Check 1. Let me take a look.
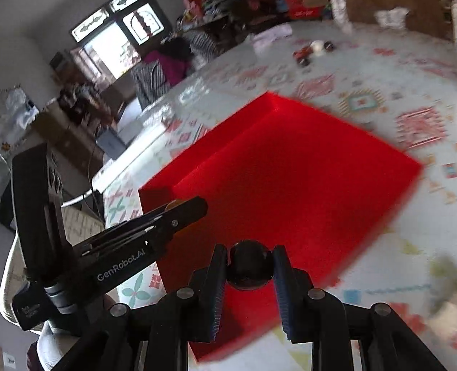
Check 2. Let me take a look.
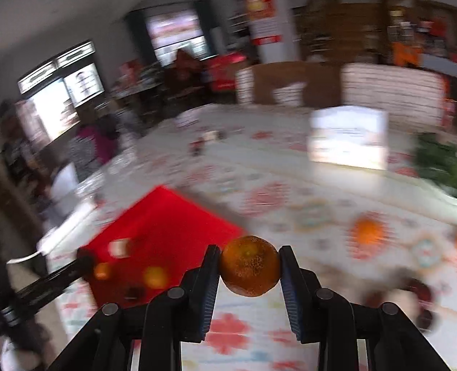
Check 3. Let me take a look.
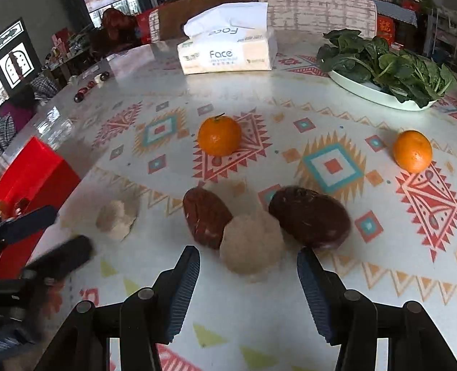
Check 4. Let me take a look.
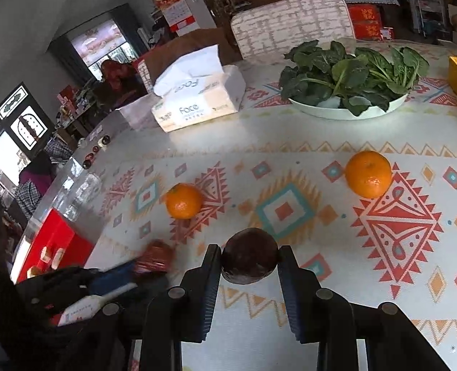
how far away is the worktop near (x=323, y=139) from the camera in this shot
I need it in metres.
about 0.206 metres
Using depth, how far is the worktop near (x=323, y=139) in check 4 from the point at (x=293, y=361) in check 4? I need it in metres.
about 0.197 metres
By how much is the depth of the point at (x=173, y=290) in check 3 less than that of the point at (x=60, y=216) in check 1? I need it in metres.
0.039 metres
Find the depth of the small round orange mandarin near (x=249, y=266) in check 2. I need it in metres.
about 0.099 metres
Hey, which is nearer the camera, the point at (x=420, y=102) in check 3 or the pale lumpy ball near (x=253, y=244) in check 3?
the pale lumpy ball near (x=253, y=244) in check 3
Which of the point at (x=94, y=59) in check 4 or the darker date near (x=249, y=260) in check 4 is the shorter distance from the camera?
the darker date near (x=249, y=260) in check 4
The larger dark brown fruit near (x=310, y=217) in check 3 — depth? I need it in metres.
about 0.111 metres
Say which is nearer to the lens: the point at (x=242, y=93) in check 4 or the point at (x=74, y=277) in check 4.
the point at (x=74, y=277) in check 4
